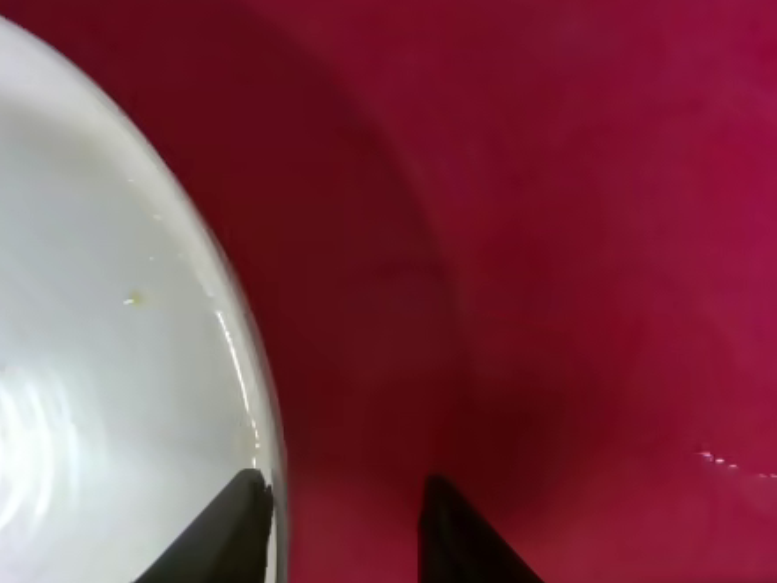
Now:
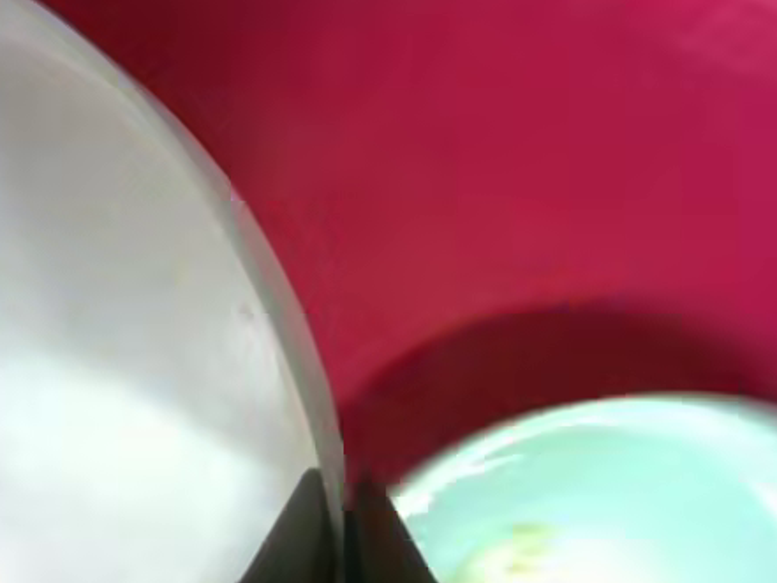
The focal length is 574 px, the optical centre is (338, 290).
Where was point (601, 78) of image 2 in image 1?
[728, 268]
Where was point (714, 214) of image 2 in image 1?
out of view
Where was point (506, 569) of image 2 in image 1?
out of view
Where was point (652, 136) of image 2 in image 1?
out of view
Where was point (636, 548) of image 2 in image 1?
out of view
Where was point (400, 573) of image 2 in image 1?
on the gripper
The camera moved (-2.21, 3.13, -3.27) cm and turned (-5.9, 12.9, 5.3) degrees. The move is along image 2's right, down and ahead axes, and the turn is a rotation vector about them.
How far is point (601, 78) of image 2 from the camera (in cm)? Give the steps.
In image 1: (728, 268)
Lens distortion: small
With the camera's turn undone = (728, 268) rotated by (5.9, -12.9, -5.3) degrees = (559, 187)
Shift in y = 187 - 78 = 109 px
Pixels from centre = 187 - 290 = -103 px
Depth = (focal length × move down - pixels from centre × move ahead) / shift = (574 × 3.13 - (-103) × (-3.27)) / 109 = (1796.62 - 336.81) / 109 = 1459.81 / 109 = 13.4 cm
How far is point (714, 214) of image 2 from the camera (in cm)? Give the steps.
In image 1: out of view, so can't triangulate
Depth by eye ≈ 13.5 cm
